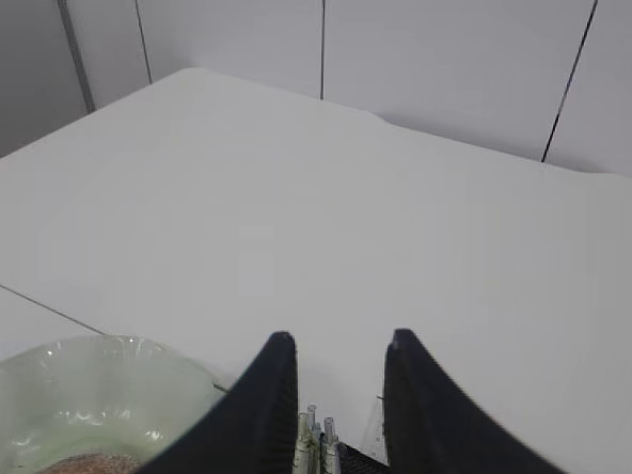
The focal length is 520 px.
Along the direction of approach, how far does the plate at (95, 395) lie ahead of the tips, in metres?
0.255

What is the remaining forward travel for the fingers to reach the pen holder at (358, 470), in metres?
0.133

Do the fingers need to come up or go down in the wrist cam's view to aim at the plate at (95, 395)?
down

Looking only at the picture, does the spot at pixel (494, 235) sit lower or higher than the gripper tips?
higher

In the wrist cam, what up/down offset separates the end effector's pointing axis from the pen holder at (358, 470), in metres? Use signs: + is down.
0.190

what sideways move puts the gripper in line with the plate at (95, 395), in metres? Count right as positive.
-0.200

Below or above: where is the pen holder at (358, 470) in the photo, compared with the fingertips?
below

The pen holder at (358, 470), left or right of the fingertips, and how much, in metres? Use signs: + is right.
0.014

